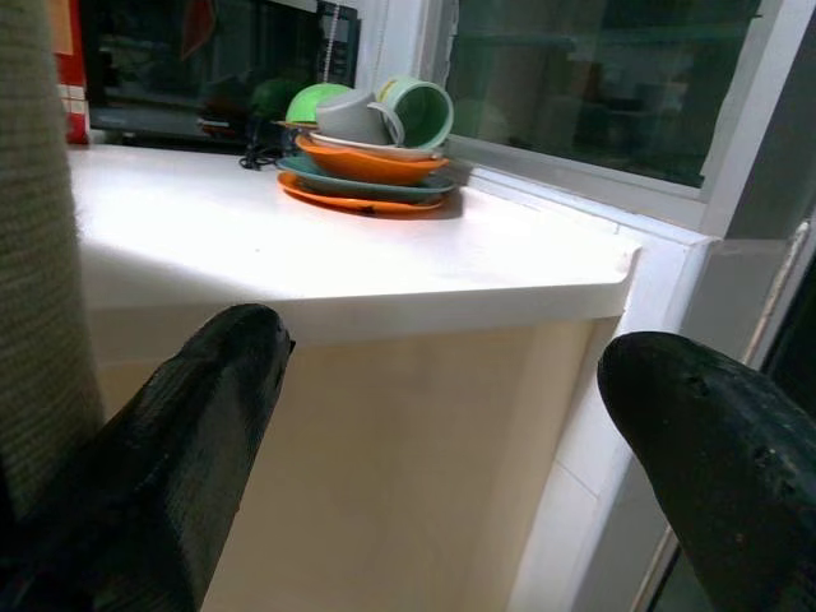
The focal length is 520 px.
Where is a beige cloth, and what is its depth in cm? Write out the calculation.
Pixel: (49, 398)
Opposite edges: (50, 477), (51, 52)
Size in the image = √((51 - 50)² + (477 - 52)²) = 425 px
True size ≈ 5.0 cm
Distance = focal length · true size / size in the image = 520 · 5.0 / 425 = 6.1 cm
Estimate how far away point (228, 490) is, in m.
0.07
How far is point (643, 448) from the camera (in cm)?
8.8
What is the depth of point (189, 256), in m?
0.39
